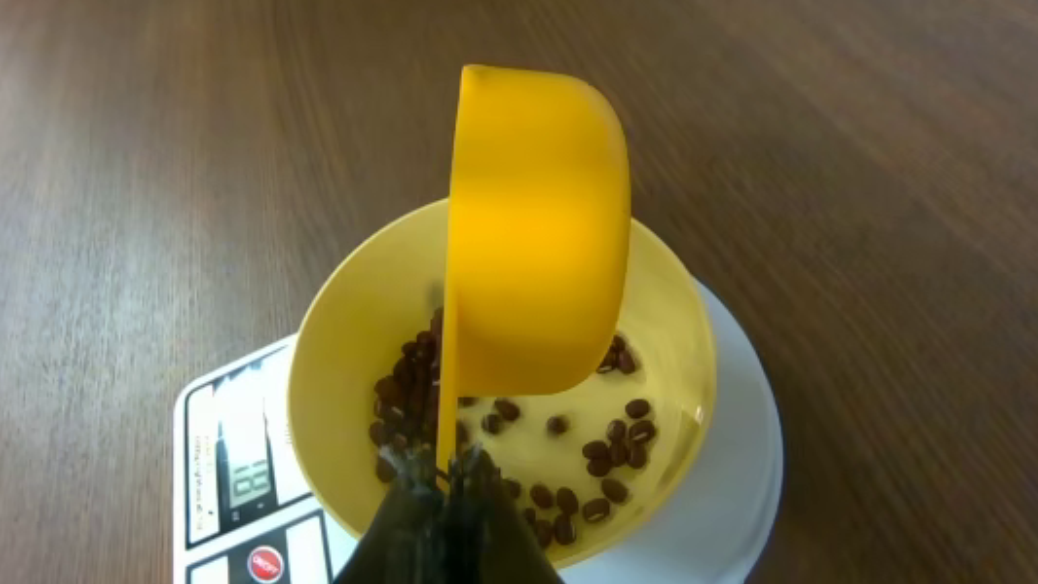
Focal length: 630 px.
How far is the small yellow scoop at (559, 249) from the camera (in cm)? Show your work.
True size ≈ 2.9 cm
Edges: (449, 243), (628, 253)
Apparent size = √((628 - 449)² + (253 - 243)²) = 179 px
Depth = focal length · true size / apparent size = 630 · 2.9 / 179 = 10.2 cm
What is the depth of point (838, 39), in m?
0.351
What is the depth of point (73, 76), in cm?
51.2
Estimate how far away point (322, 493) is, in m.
0.163
